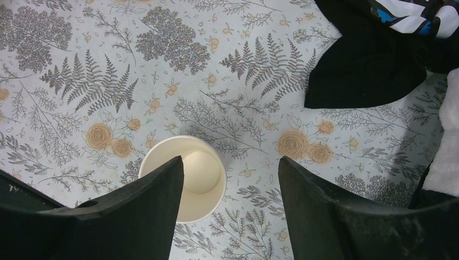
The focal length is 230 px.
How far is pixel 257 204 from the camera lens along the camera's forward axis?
336 mm

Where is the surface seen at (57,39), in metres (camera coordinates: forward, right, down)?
(0.372, -0.281, -0.151)

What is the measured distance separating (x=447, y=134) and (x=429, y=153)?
0.306ft

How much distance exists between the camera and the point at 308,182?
0.097 metres

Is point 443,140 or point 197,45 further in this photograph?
point 197,45

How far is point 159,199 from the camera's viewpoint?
10.0 cm

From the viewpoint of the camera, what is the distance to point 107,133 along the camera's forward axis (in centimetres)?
35.4

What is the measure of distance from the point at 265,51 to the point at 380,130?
0.206 m

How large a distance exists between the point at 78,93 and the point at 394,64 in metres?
0.474

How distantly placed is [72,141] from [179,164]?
30.3 cm

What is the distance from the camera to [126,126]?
354mm

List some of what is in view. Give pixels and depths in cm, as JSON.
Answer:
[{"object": "black cloth", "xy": [368, 60], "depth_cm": 33.0}, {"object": "lidless cream cup", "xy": [201, 173], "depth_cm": 34.3}]

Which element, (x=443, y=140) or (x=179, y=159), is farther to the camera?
(x=443, y=140)

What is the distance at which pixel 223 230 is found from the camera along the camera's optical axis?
1.096 feet

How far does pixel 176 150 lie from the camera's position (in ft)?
0.935

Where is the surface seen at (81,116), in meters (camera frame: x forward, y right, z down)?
(0.358, -0.233, -0.025)

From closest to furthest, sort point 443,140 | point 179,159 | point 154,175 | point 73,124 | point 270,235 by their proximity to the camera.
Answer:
1. point 154,175
2. point 179,159
3. point 443,140
4. point 270,235
5. point 73,124

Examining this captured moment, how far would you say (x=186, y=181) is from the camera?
342 millimetres
